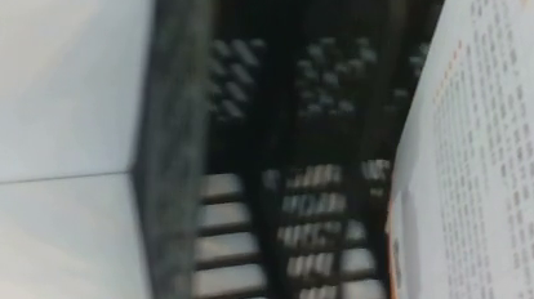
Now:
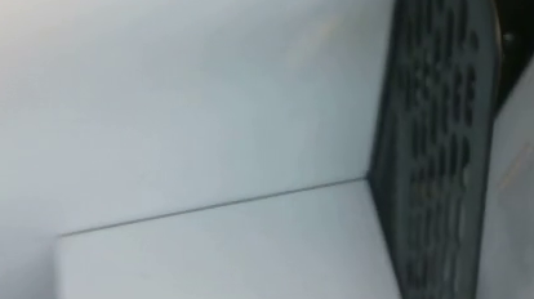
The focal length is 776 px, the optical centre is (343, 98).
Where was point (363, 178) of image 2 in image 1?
[123, 172]
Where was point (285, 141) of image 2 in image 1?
[43, 123]
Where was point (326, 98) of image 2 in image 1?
[86, 82]
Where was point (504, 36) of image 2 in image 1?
[249, 40]
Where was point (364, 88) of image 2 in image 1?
[122, 76]
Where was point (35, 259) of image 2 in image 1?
out of view
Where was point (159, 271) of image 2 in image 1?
out of view
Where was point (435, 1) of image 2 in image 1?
out of view
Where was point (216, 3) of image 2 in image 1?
out of view
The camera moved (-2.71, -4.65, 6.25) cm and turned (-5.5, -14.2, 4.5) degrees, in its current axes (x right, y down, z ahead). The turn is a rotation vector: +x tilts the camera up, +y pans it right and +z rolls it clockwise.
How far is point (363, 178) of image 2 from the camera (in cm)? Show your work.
In image 1: (123, 172)
Lens distortion: small
With the camera's turn undone = (123, 172) rotated by (5.5, 14.2, -4.5) degrees = (325, 105)
Shift in y = 105 - 178 = -73 px
Pixels from centre = 105 - 98 = 7 px
Depth = (focal length * move down - pixels from centre * move ahead) / shift = (776 * (-4.65) - 7 * 6.25) / (-73) = (-3608.4 - 43.75) / (-73) = -3652.15 / (-73) = 50.0 cm
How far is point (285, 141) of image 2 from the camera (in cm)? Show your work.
In image 1: (43, 123)
Lens distortion: small
With the camera's turn undone = (43, 123) rotated by (5.5, 14.2, -4.5) degrees = (248, 64)
Shift in y = 64 - 141 = -77 px
Pixels from centre = 64 - 98 = -34 px
Depth = (focal length * move down - pixels from centre * move ahead) / shift = (776 * (-4.65) - (-34) * 6.25) / (-77) = (-3608.4 - (-212.5)) / (-77) = -3395.9 / (-77) = 44.1 cm
